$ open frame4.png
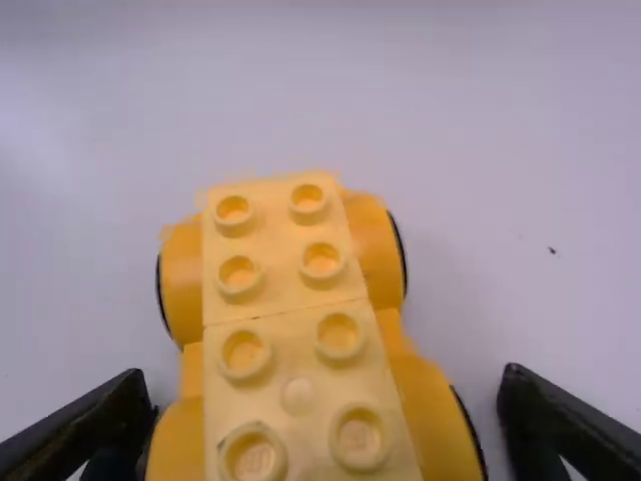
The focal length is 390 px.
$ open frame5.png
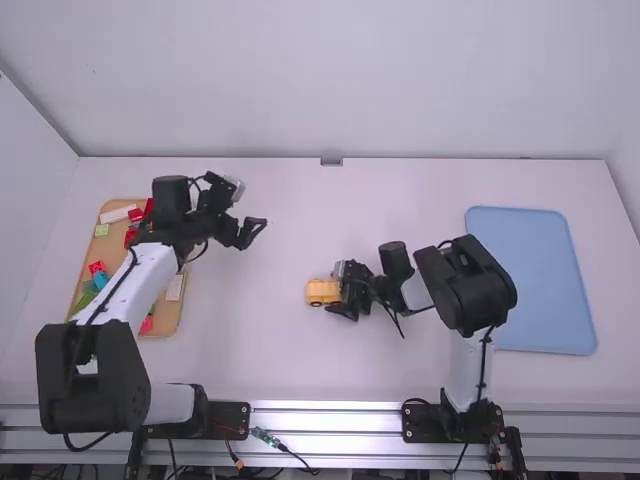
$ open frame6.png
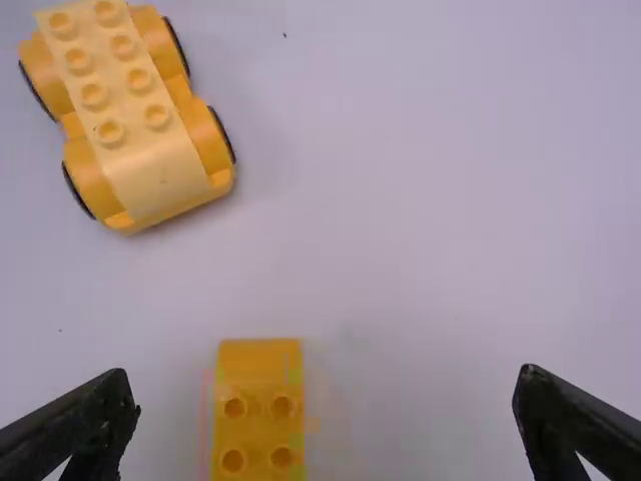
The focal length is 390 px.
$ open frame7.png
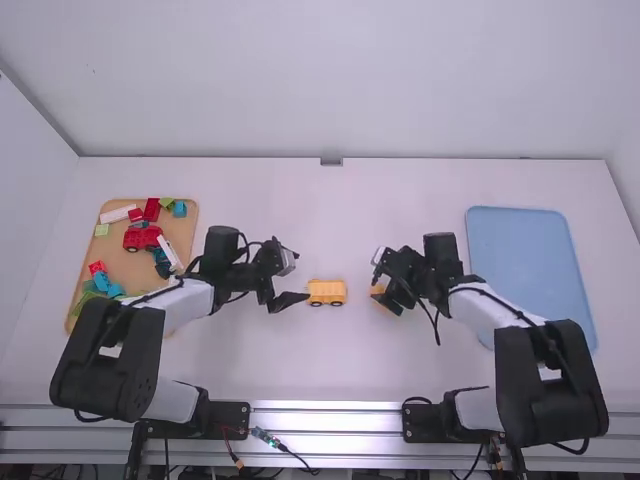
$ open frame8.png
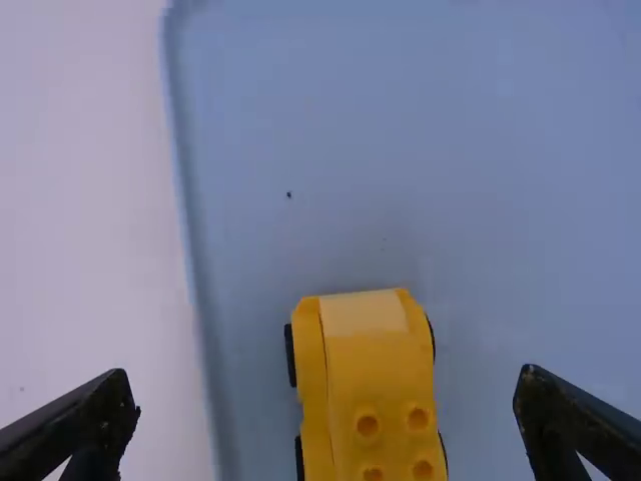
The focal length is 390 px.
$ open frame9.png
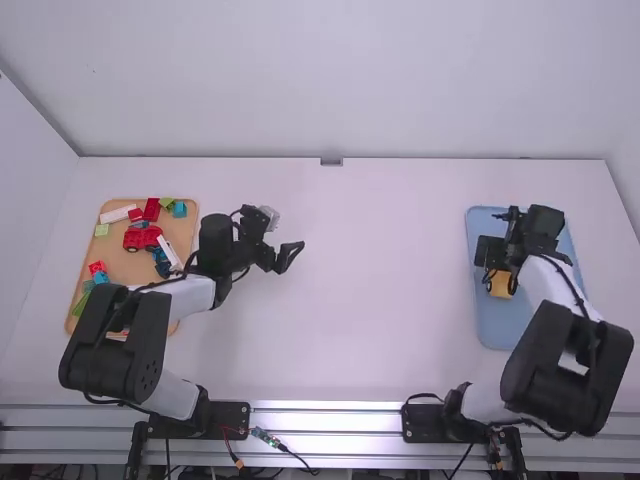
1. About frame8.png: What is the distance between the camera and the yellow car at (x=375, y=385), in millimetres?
Around 124 millimeters.
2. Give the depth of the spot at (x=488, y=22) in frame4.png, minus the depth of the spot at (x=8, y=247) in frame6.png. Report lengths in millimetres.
56 millimeters.
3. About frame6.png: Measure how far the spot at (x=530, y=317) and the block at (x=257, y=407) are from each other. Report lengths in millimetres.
Around 127 millimeters.
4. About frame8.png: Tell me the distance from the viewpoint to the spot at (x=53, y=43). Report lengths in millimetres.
Around 187 millimeters.
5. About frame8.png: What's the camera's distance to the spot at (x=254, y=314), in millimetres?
Around 180 millimeters.
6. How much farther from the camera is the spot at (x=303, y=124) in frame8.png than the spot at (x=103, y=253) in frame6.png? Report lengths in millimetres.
30 millimeters.
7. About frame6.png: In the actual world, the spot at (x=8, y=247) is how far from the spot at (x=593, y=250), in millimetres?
Around 262 millimeters.
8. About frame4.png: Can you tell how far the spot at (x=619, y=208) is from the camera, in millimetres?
Around 133 millimeters.
